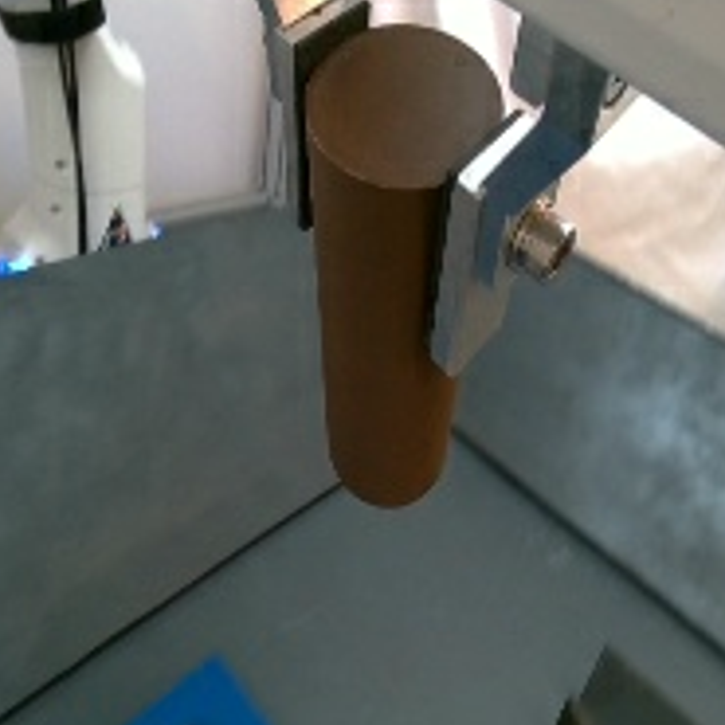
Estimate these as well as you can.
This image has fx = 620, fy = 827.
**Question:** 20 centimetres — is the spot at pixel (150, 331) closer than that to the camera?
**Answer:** No.

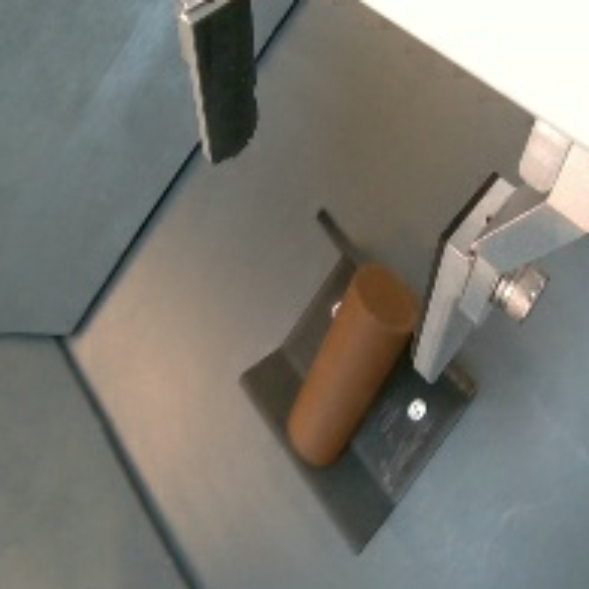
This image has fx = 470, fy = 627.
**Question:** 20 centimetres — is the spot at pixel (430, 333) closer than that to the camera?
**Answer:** Yes.

